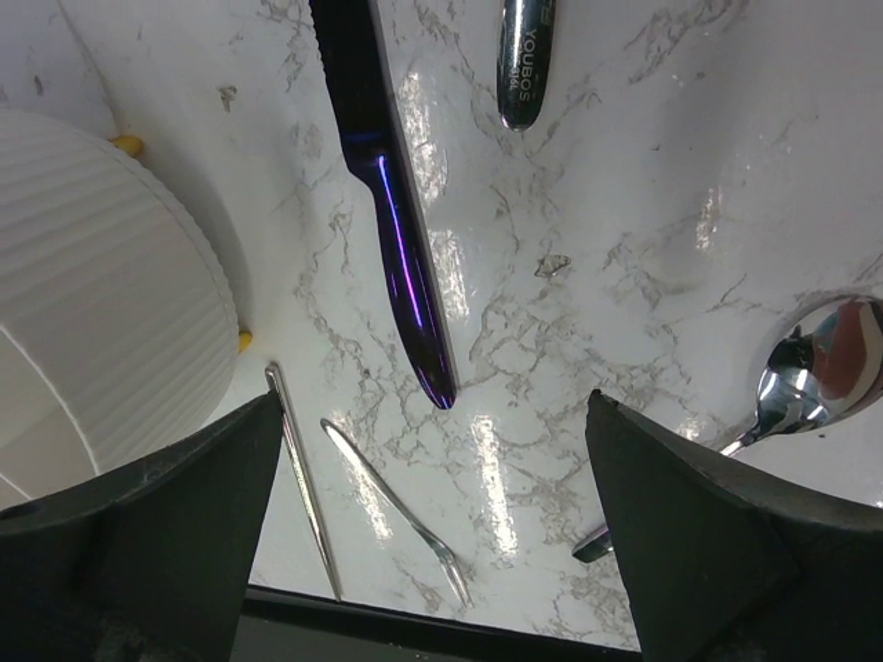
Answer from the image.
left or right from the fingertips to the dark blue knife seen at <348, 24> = left
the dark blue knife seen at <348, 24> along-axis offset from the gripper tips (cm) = 9
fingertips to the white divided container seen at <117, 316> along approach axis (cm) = 3
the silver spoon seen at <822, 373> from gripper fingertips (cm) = 13
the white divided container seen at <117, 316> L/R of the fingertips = left
